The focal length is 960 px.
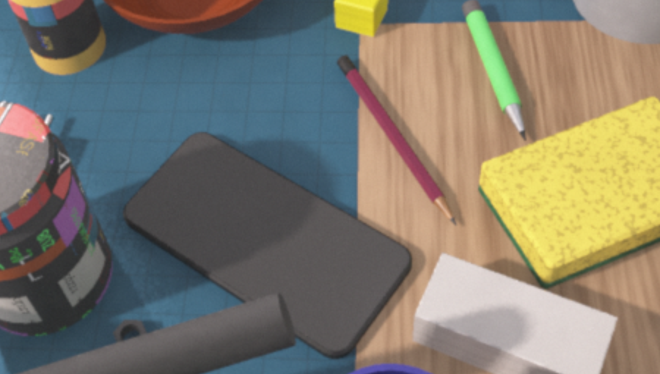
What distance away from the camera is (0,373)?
499 mm

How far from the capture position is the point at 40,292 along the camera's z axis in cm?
46.9

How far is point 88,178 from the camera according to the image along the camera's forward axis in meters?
0.565

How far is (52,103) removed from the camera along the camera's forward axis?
59.7cm

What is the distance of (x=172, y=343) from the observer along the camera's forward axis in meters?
0.379

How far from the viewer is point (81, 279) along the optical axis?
1.595ft

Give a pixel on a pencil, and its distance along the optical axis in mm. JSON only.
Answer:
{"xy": [395, 137], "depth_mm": 562}

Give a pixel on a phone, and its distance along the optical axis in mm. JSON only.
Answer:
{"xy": [270, 241], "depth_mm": 527}

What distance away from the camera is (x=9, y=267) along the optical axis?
0.442 metres

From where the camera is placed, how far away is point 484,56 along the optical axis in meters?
0.591
